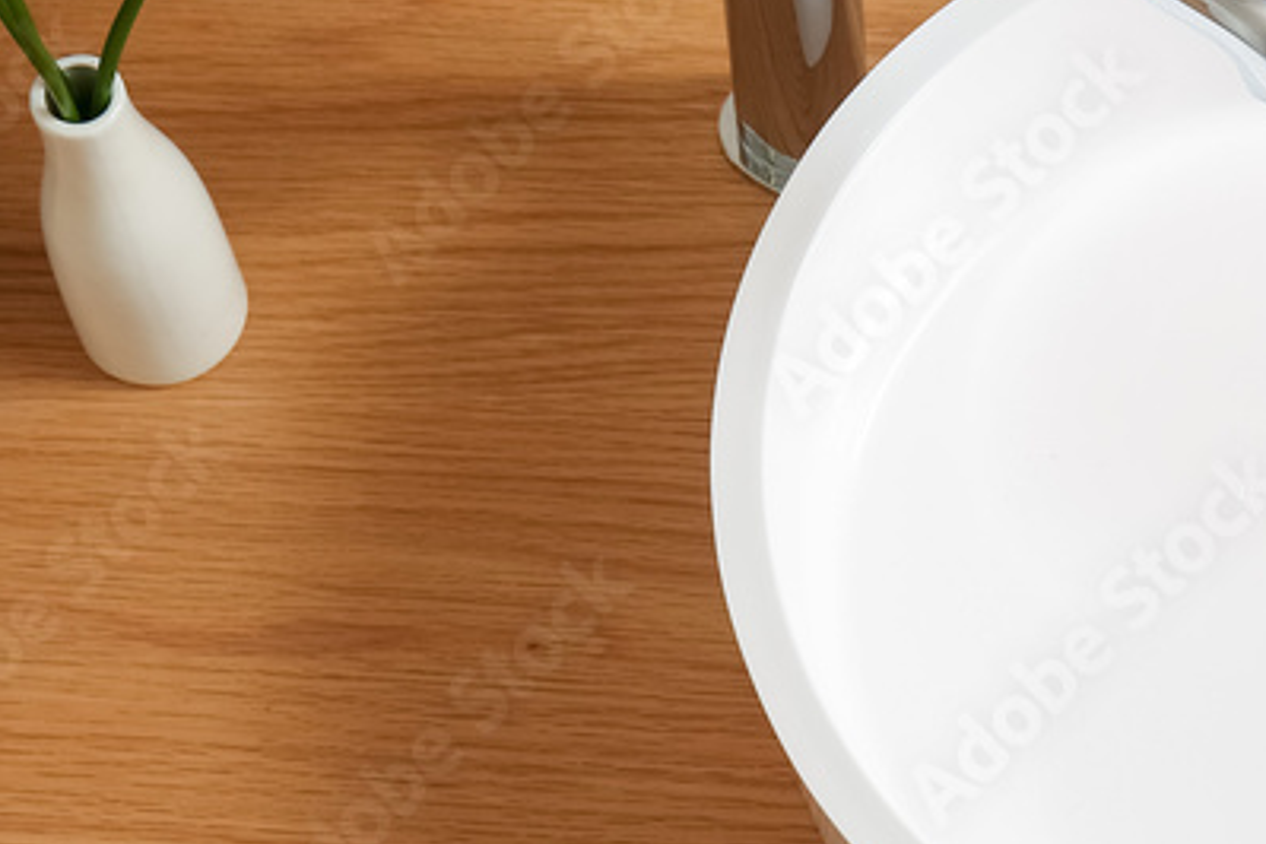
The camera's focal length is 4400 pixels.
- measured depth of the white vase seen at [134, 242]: 1158 millimetres
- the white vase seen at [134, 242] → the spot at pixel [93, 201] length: 20 millimetres
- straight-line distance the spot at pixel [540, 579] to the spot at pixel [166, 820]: 115 millimetres
